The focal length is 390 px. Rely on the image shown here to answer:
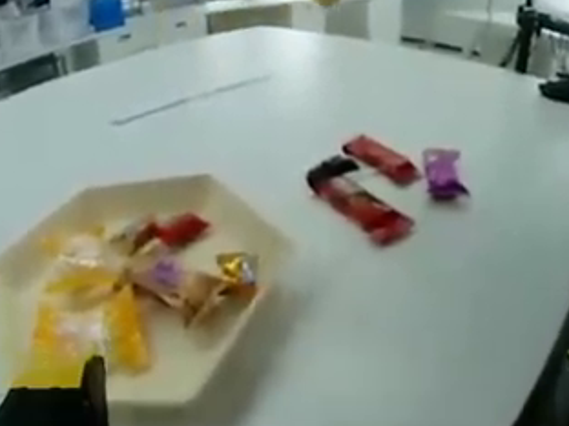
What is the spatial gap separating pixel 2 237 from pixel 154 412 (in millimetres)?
261

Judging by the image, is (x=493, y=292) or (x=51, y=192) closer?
(x=493, y=292)

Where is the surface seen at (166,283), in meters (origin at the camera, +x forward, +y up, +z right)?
(0.213, -0.040, -0.068)

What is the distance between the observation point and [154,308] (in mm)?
223

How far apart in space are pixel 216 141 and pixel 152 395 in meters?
0.326

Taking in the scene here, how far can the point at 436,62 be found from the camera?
0.760 m

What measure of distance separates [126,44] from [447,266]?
2.470m

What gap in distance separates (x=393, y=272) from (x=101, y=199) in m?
0.238

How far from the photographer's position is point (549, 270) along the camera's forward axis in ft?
0.751

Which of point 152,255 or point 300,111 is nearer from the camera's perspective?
point 152,255

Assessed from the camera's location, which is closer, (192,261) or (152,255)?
(152,255)

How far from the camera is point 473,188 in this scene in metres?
0.327

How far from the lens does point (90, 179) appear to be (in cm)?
39.0

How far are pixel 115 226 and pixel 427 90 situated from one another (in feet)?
1.704

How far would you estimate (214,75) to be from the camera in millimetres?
710

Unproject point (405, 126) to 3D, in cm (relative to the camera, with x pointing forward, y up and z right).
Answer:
(45.2, 10.7, 14.9)

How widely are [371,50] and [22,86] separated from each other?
9.738ft

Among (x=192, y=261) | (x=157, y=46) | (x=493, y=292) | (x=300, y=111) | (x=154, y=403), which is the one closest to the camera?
(x=154, y=403)

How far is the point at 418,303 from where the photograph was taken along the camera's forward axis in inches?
8.81

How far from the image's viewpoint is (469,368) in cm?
17.9

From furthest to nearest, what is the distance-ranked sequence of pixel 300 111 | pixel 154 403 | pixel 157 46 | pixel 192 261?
pixel 157 46
pixel 300 111
pixel 192 261
pixel 154 403

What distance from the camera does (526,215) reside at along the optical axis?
11.24 inches

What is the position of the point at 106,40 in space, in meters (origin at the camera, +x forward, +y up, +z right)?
(2.068, 1.050, -1.149)
